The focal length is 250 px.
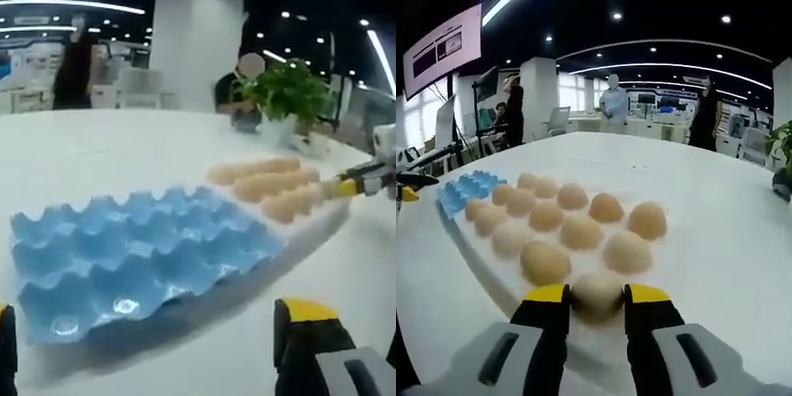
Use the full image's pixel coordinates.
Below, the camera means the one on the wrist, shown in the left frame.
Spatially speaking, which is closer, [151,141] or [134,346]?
[134,346]

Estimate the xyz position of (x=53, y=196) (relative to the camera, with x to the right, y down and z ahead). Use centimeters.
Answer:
(-18.9, -0.1, 29.0)

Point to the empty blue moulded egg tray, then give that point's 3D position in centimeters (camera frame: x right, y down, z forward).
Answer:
(136, 257), at (-4.3, 4.4, 17.2)

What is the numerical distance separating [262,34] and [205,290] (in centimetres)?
466.7

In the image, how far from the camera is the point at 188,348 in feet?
0.501

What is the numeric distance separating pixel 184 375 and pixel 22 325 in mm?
118

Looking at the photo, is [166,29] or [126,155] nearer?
[126,155]

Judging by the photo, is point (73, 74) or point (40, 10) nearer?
point (73, 74)

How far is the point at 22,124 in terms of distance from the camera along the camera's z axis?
605 mm

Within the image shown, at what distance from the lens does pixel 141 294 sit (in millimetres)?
167

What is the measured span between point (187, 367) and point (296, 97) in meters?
0.848

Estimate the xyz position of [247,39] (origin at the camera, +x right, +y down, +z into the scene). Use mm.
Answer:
(1002, -2660, 3626)

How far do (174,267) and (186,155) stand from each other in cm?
39.1

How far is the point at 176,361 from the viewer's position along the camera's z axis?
5.58 inches

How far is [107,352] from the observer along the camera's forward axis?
134 mm

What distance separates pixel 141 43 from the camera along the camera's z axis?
3.908 meters

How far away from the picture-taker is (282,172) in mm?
403

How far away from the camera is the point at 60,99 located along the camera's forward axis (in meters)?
1.965
